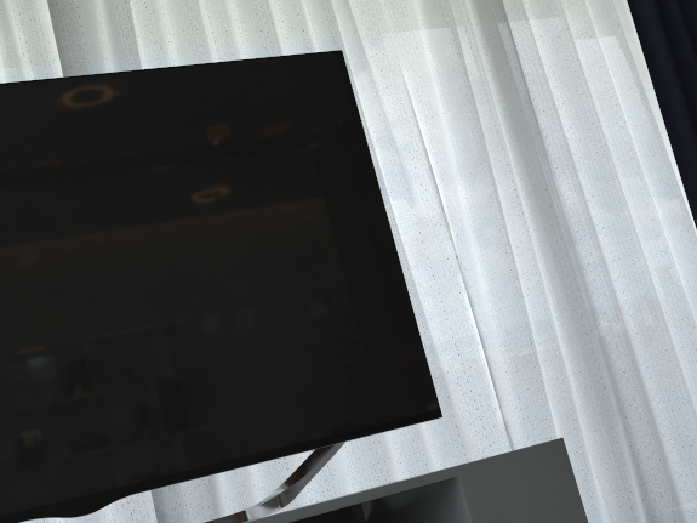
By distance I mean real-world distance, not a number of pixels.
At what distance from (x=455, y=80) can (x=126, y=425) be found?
223cm

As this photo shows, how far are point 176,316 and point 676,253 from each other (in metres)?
2.48

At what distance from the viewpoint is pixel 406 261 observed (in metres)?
3.35

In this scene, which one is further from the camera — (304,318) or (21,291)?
(304,318)

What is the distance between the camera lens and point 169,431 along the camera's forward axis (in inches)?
67.1

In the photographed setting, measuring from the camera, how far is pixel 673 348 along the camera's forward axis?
3.58m

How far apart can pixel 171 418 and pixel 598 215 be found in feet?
7.74

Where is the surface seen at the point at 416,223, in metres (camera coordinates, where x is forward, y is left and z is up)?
(3.44, -0.22, 0.12)

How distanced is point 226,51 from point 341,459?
133 cm

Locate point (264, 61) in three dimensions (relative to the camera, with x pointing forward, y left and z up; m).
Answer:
(1.94, 0.15, 0.36)

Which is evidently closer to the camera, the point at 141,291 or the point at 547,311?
the point at 141,291

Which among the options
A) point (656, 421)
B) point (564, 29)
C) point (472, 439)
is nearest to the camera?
point (472, 439)

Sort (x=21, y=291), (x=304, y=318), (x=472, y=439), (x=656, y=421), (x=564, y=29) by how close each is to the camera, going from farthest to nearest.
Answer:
(x=564, y=29) → (x=656, y=421) → (x=472, y=439) → (x=304, y=318) → (x=21, y=291)

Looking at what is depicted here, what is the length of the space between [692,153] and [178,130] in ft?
8.13

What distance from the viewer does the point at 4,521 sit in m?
1.59

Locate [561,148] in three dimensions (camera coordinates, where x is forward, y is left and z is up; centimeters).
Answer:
(371, -74, 39)

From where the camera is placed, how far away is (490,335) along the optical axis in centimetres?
344

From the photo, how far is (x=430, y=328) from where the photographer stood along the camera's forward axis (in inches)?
134

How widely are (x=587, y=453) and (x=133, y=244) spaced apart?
209 centimetres

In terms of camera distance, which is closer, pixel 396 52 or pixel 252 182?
pixel 252 182

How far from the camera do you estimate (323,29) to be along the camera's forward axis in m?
3.54

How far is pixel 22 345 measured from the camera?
5.48ft

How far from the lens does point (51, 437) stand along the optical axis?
5.40 ft
